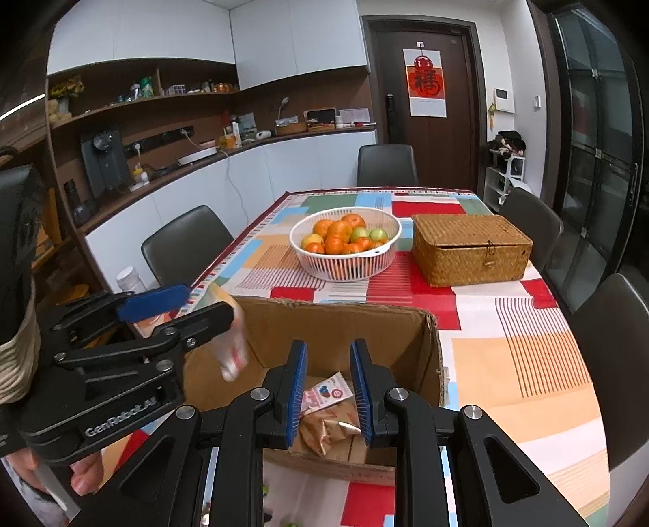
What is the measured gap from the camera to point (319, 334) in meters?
0.28

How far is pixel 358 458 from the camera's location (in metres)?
0.24

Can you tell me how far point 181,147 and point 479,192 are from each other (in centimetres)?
255.5

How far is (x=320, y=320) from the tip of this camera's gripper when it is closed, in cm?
13.7

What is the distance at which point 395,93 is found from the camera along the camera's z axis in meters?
1.72

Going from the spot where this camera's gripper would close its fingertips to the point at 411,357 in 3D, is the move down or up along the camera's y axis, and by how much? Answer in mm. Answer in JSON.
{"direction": "down", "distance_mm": 54}

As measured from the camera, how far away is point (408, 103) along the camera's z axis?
1754mm

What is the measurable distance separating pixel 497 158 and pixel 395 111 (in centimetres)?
99.0

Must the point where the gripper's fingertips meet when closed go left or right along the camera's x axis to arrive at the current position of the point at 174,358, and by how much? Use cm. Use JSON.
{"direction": "left", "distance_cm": 6.9}

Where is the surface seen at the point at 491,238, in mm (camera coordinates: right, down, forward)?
(340, -85, 435)

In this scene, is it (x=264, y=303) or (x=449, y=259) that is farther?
(x=449, y=259)

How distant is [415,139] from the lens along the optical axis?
1.95 m

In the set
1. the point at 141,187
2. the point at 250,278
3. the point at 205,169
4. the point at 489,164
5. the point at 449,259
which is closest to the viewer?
the point at 449,259

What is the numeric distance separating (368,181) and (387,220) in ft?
3.46

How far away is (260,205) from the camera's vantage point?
6.104ft

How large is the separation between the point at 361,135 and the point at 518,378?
1.84 metres

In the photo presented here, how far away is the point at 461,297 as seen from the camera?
1.445 feet

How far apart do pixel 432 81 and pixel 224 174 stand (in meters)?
1.94

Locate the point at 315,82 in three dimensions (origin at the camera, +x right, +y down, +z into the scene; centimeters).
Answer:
(-10.5, -167.3, 164.7)

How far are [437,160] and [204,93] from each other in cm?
208.6

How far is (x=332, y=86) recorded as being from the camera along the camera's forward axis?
164.5cm

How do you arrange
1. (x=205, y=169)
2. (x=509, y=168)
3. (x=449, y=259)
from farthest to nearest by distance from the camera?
1. (x=509, y=168)
2. (x=205, y=169)
3. (x=449, y=259)

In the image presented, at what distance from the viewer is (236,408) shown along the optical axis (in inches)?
2.63

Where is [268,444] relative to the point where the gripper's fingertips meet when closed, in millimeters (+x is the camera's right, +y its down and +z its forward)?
(-19, 12, -68)

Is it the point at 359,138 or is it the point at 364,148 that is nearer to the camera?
the point at 364,148

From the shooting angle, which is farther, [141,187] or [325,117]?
[325,117]

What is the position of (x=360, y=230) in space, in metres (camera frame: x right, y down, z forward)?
(0.076, -0.115, 0.582)
